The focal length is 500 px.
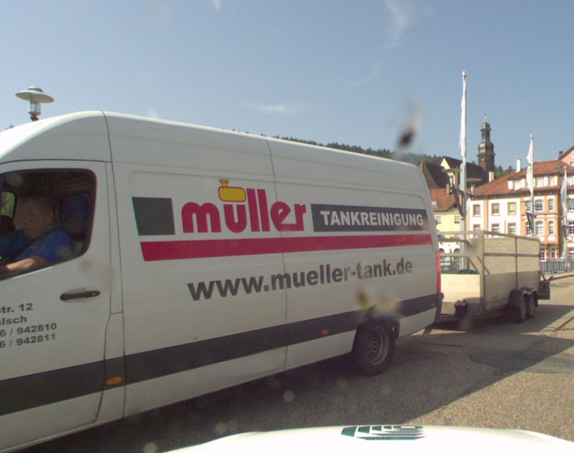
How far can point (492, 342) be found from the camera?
726cm

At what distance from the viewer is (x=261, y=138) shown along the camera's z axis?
5.08m

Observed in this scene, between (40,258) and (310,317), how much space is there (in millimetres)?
2372

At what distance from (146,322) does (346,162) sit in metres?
2.88

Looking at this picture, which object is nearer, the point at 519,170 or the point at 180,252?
the point at 180,252

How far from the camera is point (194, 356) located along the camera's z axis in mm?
4150

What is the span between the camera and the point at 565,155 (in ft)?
228

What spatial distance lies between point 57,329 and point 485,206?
7245cm

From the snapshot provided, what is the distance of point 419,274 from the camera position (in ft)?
21.0

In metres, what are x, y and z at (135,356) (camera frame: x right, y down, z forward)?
(-1.06, 0.93, 3.87)

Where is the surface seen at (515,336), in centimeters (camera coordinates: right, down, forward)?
(376, 179, 771)

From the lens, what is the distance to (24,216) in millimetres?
3601

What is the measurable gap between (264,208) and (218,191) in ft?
1.65

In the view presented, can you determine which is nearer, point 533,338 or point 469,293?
point 533,338

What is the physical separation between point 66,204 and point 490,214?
71224mm

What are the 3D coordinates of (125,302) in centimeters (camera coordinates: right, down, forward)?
(-112, 54, 385)

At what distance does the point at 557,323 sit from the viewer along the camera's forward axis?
873cm

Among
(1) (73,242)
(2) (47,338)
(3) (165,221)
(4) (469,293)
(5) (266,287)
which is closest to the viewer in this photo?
(2) (47,338)

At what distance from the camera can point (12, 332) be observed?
11.2ft

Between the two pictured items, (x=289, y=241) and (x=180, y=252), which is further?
(x=289, y=241)

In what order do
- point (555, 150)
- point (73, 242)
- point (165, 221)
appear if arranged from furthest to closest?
point (555, 150)
point (165, 221)
point (73, 242)

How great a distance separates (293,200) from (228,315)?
1.33 m

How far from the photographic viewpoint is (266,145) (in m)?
5.05
